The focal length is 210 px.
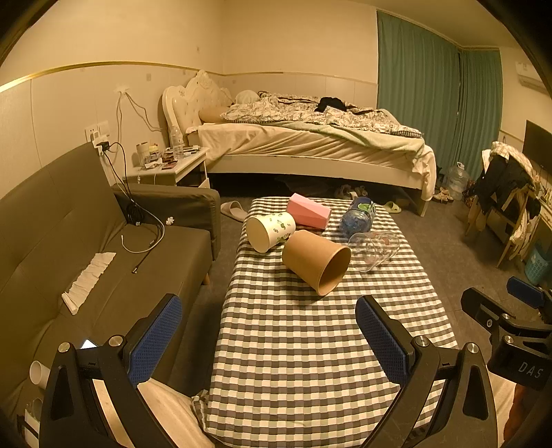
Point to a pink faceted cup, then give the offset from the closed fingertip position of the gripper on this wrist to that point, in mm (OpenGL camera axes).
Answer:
(308,215), offset (91, 80, -337)

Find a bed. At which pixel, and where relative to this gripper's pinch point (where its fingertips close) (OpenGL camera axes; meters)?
(310, 145), offset (0.297, 0.669, -1.233)

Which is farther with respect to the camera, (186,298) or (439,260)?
(439,260)

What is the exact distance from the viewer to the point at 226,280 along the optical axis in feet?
3.340

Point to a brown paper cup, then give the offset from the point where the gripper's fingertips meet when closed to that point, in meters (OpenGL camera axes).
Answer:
[315, 260], offset (0.070, -0.001, -0.176)

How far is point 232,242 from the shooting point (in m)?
1.248

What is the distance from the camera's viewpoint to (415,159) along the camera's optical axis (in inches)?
49.05

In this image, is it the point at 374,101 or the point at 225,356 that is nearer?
the point at 225,356

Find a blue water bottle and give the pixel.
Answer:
(357, 219)

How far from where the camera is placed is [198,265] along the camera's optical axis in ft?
2.579

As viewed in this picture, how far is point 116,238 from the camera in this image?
785 millimetres

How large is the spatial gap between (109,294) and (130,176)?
2.478 ft

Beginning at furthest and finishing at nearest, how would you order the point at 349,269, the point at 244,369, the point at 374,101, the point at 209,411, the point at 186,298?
the point at 374,101 > the point at 186,298 > the point at 349,269 > the point at 244,369 > the point at 209,411

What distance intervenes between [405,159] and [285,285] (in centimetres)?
151.5

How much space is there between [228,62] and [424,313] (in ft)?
10.594

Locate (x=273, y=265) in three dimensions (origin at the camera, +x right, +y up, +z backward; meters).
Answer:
(0.009, -0.054, -0.396)

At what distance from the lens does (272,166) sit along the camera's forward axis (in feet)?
4.826

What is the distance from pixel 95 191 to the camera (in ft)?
2.278

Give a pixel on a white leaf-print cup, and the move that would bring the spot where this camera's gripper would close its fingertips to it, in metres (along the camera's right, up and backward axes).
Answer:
(270, 231), offset (0.005, 0.044, -0.257)

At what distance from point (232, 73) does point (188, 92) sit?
130.4 cm

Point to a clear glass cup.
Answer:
(374, 246)

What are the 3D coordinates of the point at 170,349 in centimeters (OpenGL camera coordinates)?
(-29.8, -34.7, -53.3)

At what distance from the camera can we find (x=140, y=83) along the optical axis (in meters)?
0.926
